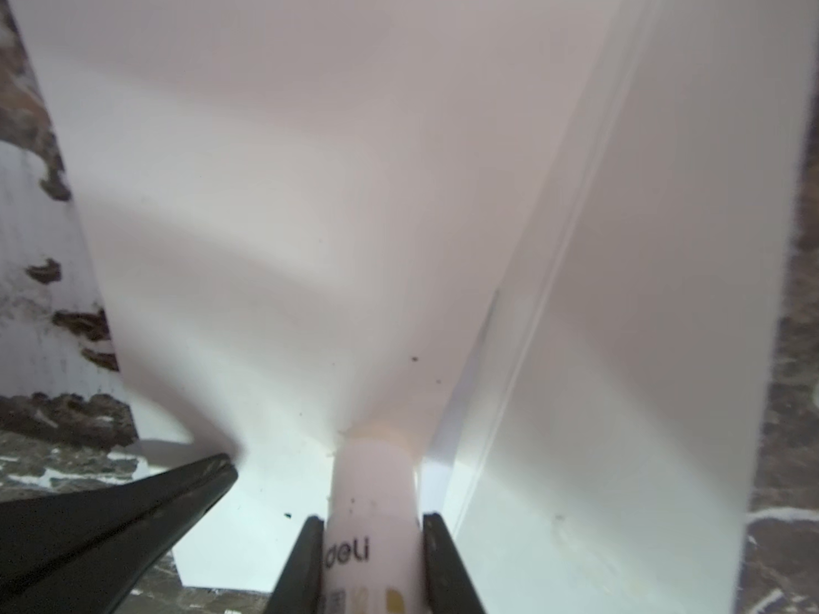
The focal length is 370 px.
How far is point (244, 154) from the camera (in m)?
0.08
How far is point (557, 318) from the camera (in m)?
0.10
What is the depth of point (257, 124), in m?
0.08
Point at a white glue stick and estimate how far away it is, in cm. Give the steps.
Position in the image: (374, 550)
Edges: (326, 524), (419, 524)
Apparent size = 419 - 326 = 93 px
Real size ≈ 2.1 cm
Depth = focal length * real size / apparent size = 370 * 2.1 / 93 = 8.4 cm
